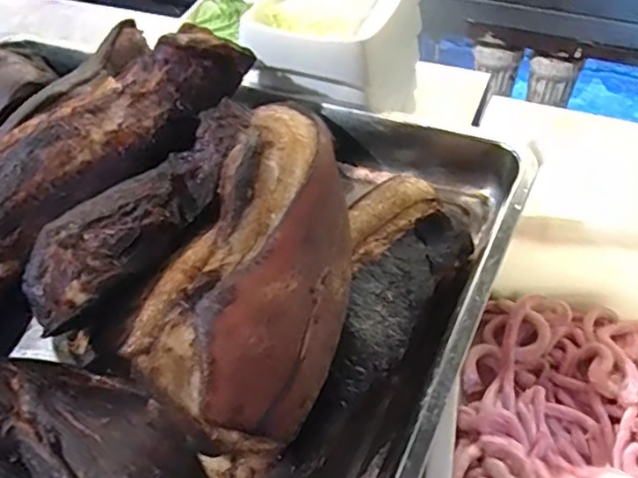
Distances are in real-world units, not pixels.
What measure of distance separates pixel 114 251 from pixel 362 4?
34.1 cm

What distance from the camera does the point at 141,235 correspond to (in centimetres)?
40.2

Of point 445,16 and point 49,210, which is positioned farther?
point 445,16

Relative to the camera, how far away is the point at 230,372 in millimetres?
313

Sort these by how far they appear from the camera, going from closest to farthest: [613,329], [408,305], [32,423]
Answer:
[32,423], [408,305], [613,329]

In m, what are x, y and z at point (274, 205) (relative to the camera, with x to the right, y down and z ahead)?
(-0.026, -0.020, 0.362)

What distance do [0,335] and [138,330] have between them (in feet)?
0.49

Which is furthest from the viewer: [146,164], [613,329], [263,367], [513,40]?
[513,40]

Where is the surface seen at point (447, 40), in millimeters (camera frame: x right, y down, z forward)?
(268, -413, 1263)

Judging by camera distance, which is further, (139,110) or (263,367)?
(139,110)

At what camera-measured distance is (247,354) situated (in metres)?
0.32

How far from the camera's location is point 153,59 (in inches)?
18.89

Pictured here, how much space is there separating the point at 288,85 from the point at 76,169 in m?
0.21

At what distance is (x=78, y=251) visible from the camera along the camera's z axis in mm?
388

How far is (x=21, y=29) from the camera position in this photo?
1.05 m

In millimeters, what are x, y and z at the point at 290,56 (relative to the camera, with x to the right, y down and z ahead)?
(-26, -163, 542)

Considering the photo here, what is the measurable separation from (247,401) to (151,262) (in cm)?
13.5

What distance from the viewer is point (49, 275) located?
0.38m

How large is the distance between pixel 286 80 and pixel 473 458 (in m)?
0.35

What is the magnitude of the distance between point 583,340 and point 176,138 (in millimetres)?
380

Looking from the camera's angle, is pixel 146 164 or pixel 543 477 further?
pixel 146 164

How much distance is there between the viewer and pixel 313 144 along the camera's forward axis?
373 millimetres

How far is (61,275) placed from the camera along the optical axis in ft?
1.25
